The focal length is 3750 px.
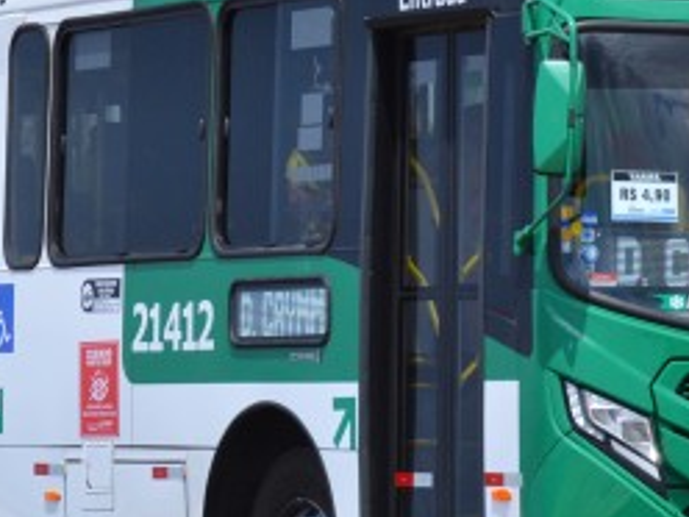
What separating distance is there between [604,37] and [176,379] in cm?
314

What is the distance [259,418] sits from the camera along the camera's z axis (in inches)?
626

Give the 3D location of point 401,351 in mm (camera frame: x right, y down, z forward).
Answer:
(228, 373, 15047)

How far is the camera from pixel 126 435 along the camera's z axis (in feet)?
55.0

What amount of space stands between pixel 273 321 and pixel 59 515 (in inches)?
82.2

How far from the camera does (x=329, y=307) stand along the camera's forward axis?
15.3m

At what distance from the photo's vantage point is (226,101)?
16.1 meters

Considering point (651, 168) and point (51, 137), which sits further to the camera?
point (51, 137)

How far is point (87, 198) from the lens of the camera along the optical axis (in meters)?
17.3

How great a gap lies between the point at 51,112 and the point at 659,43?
13.8 ft

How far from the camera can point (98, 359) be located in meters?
17.0

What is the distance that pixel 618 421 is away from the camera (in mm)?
13957

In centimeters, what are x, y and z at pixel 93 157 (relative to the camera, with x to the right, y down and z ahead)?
(-116, -47, 1722)

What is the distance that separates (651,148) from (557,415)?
1.06 m

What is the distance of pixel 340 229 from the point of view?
601 inches

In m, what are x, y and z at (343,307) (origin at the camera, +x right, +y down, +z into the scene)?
(-0.01, 0.20, 15.21)

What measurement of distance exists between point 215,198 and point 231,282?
40 centimetres

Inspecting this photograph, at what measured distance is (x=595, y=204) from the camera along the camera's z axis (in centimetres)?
1406

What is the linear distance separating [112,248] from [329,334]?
6.57 feet

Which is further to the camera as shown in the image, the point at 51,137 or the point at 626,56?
the point at 51,137

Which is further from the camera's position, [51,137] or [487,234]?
[51,137]
